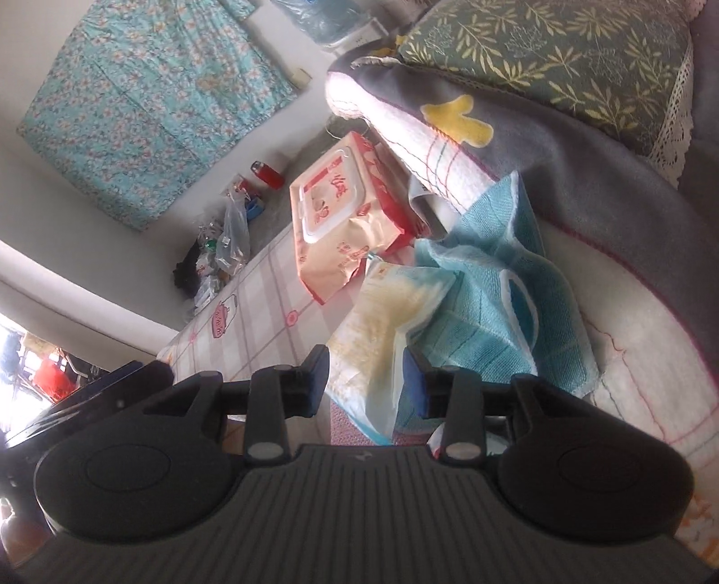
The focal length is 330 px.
<question>How far is the spot at x=251, y=402 from me, looking through this camera in inches? Leave out the unit.</question>
<answer>2.9</answer>
<question>How far is the spot at x=565, y=404 from me, looking through this camera in inches? Leave out the unit.</question>
<answer>2.8</answer>
<question>How far is the spot at x=244, y=63 from me, looking through this camera in inches? Leave out the unit.</question>
<answer>55.3</answer>
